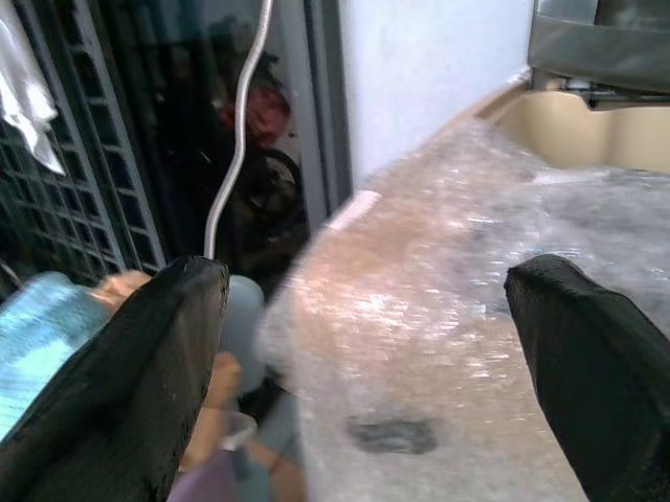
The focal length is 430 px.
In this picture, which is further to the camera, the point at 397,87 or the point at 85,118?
the point at 85,118

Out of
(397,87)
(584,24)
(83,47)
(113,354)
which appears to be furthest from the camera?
(83,47)

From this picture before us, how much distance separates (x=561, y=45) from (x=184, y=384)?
0.497m

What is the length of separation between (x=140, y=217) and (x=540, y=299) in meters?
1.283

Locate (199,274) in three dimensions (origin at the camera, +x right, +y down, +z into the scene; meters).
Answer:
(-0.027, 0.006, 0.086)

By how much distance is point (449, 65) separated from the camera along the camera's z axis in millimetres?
618

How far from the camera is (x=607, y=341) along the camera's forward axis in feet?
0.219

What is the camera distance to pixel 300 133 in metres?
0.772

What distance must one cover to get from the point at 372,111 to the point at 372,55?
0.285 ft

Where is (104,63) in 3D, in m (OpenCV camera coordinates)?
(-0.539, -0.423, 0.990)

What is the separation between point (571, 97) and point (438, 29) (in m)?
0.254

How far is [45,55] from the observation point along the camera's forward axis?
0.964 m

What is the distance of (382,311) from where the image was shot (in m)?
0.209

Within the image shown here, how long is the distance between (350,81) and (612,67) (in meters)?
0.409

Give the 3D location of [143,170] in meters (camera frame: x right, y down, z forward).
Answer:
(-0.514, -0.198, 1.141)

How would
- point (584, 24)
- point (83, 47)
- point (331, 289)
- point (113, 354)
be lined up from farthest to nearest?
point (83, 47) → point (584, 24) → point (331, 289) → point (113, 354)

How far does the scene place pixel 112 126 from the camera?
1.077 metres

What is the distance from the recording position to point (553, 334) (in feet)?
0.271

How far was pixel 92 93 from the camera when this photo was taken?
1025 millimetres

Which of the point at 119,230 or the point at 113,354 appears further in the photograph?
the point at 119,230

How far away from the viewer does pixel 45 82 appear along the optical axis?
3.290 feet

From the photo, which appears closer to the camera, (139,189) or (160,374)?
(160,374)

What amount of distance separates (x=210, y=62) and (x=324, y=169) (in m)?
0.460
